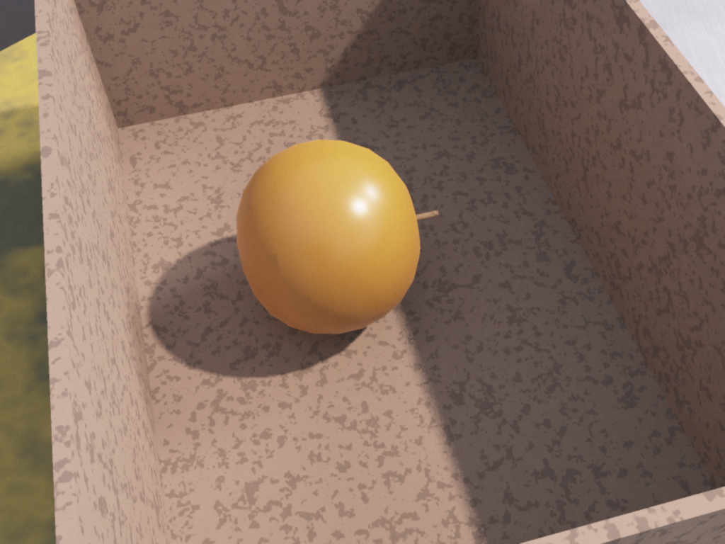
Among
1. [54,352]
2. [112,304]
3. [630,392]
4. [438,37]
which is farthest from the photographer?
[438,37]

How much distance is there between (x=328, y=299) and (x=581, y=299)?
0.384 ft

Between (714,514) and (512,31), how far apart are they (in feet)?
0.891

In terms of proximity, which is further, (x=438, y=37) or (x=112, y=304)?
(x=438, y=37)

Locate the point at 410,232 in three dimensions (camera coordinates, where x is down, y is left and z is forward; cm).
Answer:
(-1.4, -1.8, 31.1)

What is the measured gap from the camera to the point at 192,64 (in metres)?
0.413

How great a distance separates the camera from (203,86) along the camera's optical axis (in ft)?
1.392

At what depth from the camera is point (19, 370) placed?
0.347 m

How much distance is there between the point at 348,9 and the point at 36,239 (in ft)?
0.600

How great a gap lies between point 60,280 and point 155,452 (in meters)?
0.110

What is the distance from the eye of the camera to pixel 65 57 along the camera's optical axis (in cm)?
31.1

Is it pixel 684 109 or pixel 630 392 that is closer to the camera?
pixel 684 109

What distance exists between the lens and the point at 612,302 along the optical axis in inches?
13.92

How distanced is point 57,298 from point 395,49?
26.9 centimetres

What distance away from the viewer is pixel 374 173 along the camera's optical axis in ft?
1.009

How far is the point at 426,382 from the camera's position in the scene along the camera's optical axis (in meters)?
0.333

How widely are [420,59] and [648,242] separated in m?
0.185

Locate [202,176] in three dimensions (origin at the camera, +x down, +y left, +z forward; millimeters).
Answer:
(-46, 77, 408)

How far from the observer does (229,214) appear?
392 millimetres

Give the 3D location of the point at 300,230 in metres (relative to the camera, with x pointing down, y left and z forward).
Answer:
(-0.014, 0.022, 0.295)

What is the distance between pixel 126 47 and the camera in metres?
0.396

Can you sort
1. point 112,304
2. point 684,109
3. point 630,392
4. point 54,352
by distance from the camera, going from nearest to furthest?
point 54,352 → point 684,109 → point 112,304 → point 630,392

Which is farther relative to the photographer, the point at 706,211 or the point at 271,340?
the point at 271,340
